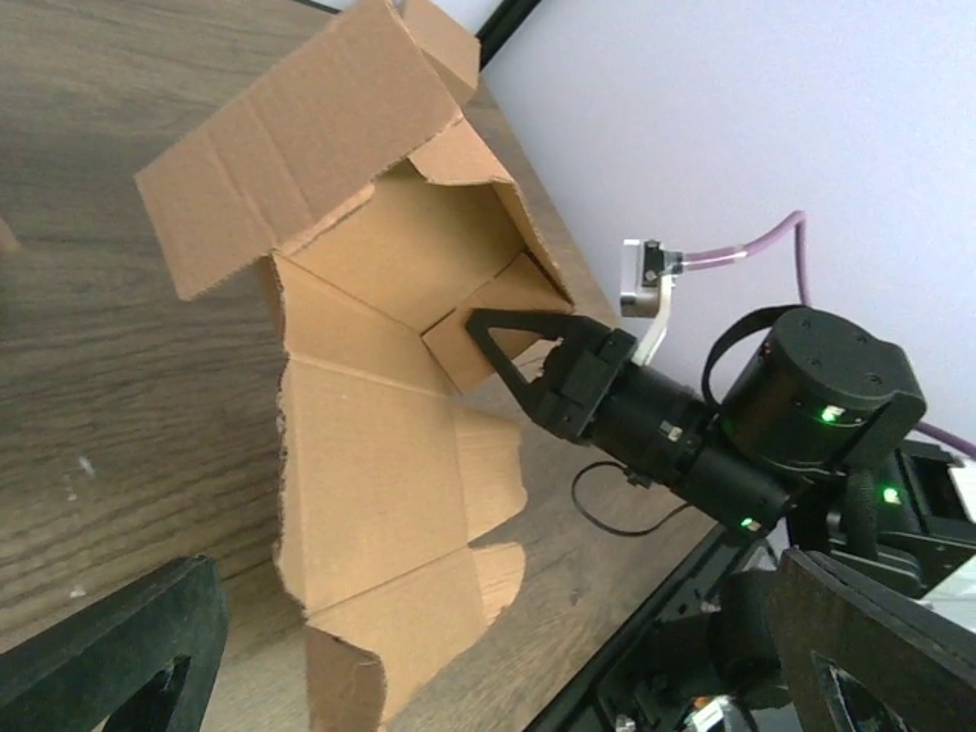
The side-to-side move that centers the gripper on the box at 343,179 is 0.038 m left.
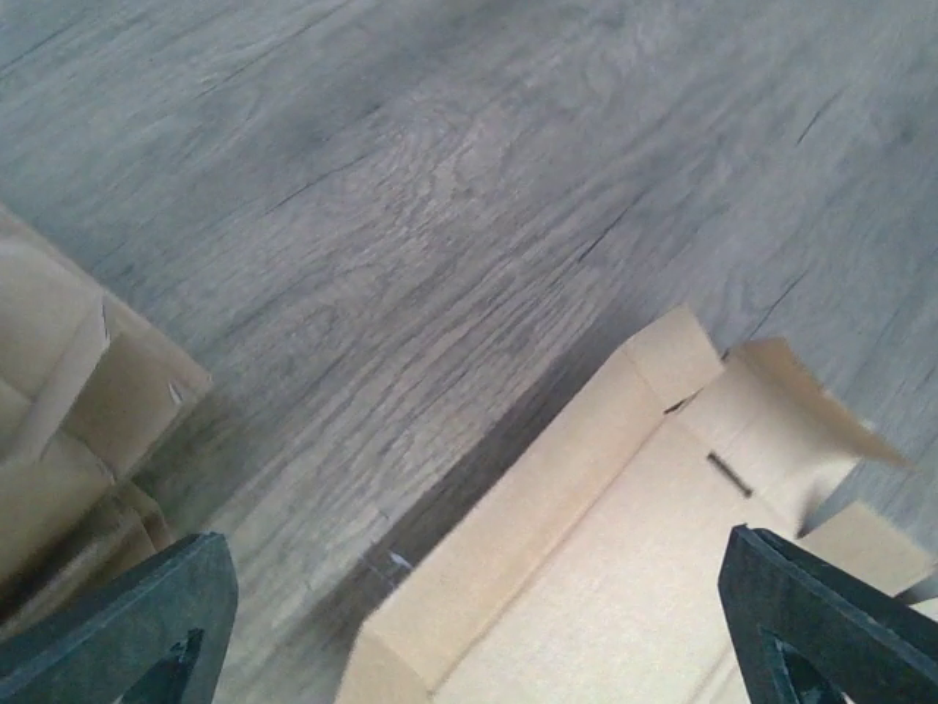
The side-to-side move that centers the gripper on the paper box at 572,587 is 0.046 m right.
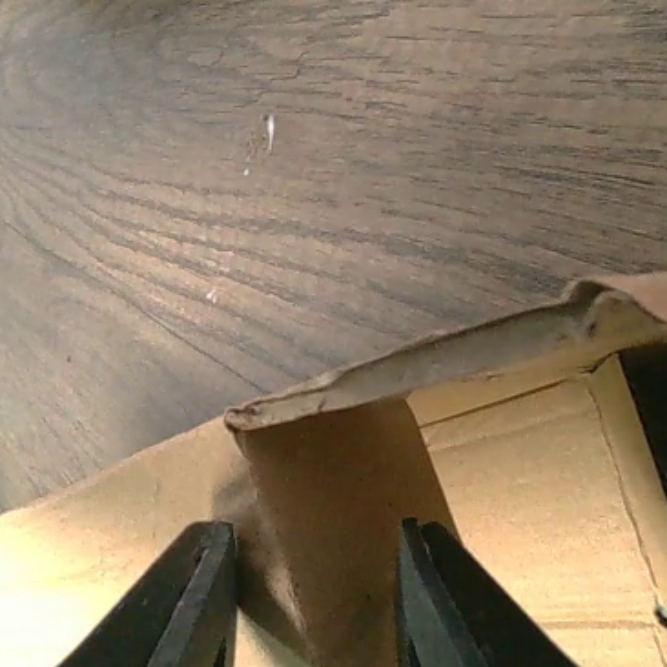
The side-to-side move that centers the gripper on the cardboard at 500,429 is 0.041 m right.
